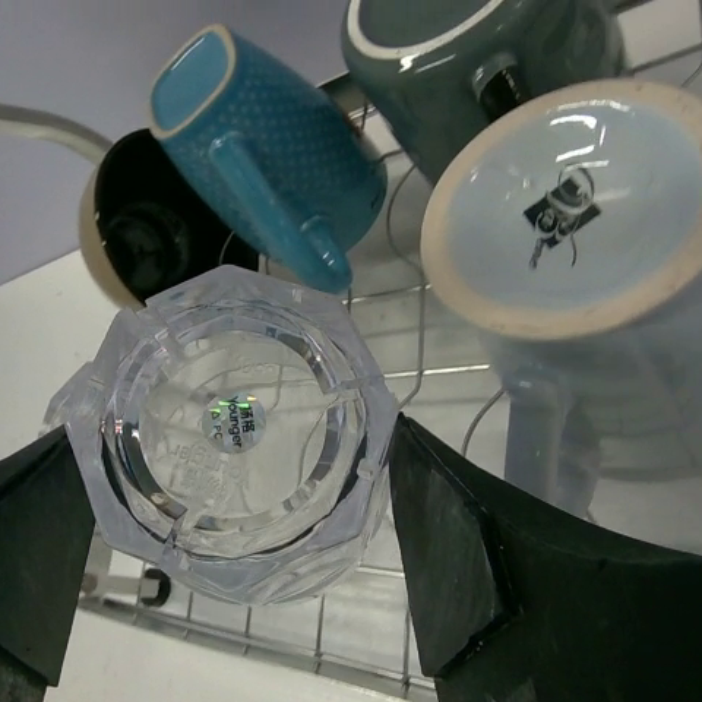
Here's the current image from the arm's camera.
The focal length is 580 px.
What's the span of the blue mug along its longest direction, in cm? Digits only. 11.6
How much jaw opening does the blue mug require, in cm? Digits only. 7.0
How far into the scene is the blue mug, counting from the camera, in cm? Digits only. 22.9
